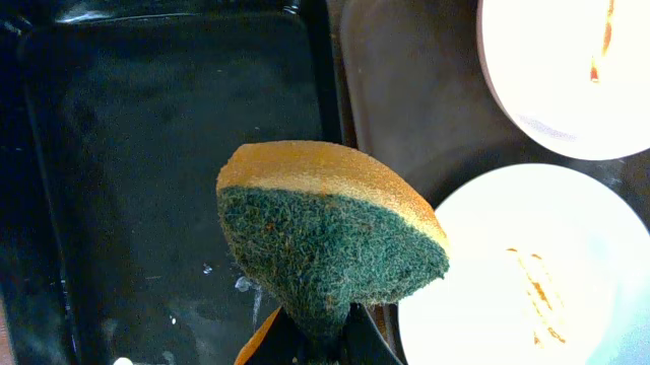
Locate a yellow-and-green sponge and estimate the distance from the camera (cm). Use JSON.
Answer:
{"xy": [325, 227], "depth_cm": 6.4}

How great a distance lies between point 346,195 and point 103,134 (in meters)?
0.204

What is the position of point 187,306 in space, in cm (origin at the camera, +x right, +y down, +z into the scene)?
(-9.2, 8.2, 21.8)

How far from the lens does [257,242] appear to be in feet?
0.221

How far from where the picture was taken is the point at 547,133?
22.7cm

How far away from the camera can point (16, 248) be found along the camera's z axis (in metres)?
0.177

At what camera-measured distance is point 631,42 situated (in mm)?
234

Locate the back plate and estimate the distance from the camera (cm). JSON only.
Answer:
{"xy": [569, 72], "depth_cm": 23.4}

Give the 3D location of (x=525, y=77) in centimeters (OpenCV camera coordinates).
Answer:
(14.0, -7.5, 22.9)

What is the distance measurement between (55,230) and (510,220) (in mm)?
302

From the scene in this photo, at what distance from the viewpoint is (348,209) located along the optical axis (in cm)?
6.3

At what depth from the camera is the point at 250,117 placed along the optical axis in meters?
0.214

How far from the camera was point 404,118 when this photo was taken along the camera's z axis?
227 millimetres

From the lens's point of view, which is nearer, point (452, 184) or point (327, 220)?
point (327, 220)

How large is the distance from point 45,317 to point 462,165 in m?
0.280

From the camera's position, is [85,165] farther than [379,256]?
Yes

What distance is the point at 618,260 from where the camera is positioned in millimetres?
238

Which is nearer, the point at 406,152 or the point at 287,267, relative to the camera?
the point at 287,267

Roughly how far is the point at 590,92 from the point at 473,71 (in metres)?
0.090
